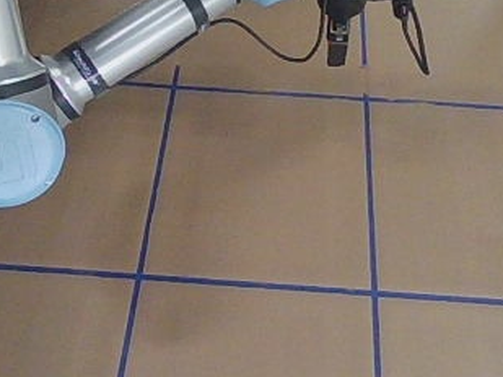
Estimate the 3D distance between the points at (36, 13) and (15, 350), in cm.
74.0
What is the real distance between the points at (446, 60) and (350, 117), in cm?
26.8
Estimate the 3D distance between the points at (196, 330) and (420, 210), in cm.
45.1
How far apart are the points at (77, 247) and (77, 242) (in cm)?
0.9
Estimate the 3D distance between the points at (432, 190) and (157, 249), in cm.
51.4
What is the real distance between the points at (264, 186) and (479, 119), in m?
0.46
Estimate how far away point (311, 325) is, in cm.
97.9
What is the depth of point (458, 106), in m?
1.23
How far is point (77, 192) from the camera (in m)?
1.12
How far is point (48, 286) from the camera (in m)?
1.01
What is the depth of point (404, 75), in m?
1.27
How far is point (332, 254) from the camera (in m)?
1.04
